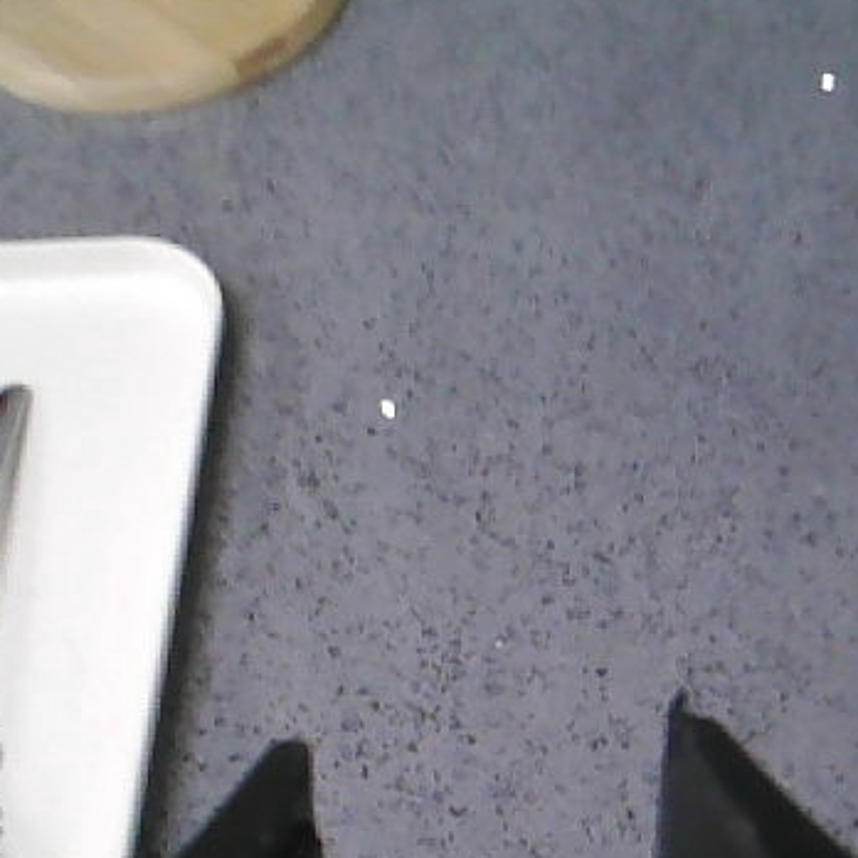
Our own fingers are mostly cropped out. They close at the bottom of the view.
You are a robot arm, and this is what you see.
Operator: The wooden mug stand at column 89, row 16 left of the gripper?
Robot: Yes
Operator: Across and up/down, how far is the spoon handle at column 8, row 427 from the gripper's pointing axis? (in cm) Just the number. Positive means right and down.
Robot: -14.0, 3.8
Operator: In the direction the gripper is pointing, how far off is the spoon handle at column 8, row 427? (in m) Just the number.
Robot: 0.242
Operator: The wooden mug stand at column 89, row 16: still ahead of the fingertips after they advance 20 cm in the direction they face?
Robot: Yes
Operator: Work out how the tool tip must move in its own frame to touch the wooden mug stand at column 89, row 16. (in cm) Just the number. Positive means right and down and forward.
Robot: -15.0, -7.5, 40.1
